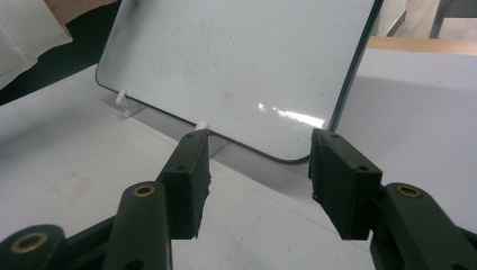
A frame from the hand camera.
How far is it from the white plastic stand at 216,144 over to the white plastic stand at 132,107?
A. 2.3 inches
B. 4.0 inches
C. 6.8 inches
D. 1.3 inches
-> C
